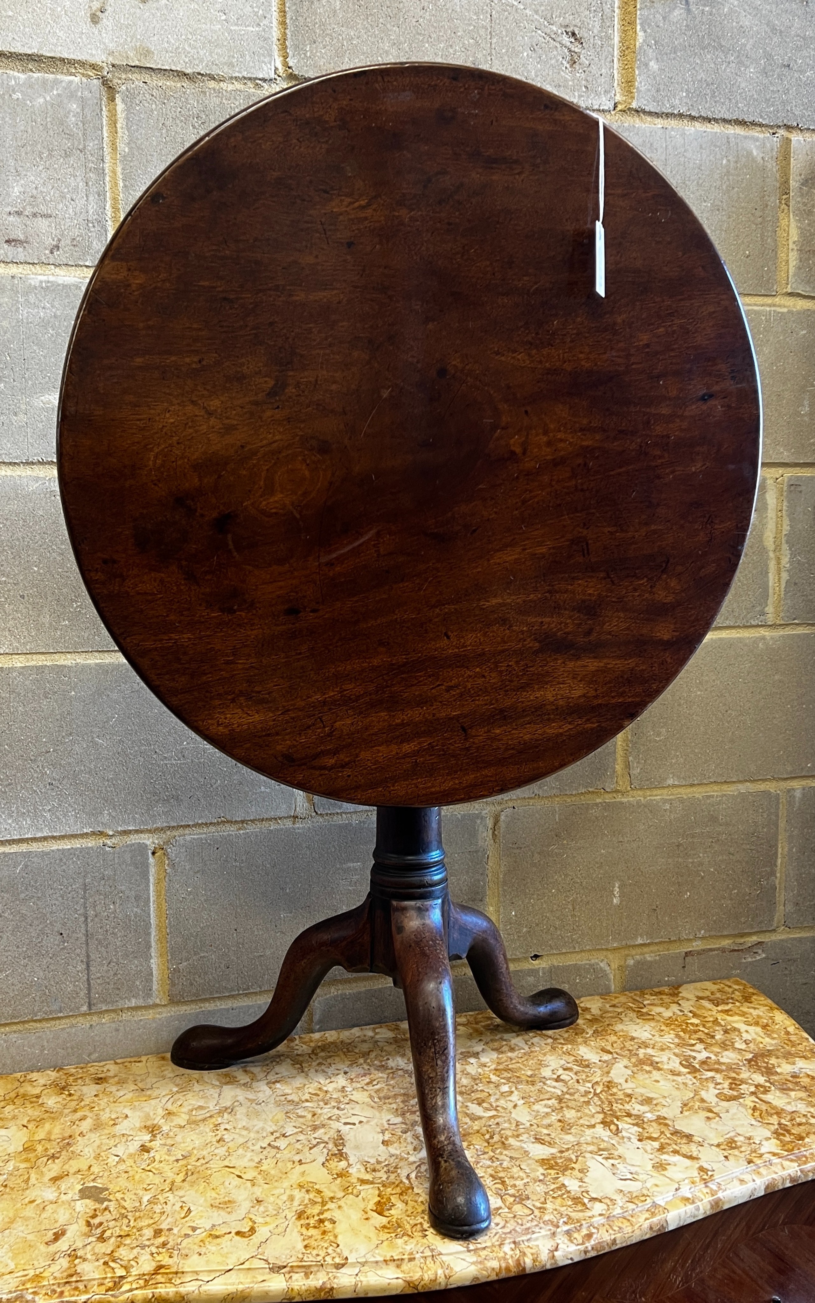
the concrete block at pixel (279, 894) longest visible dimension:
0.4 m
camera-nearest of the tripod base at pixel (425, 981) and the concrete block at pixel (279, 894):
the tripod base
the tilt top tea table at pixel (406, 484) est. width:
0.7 m
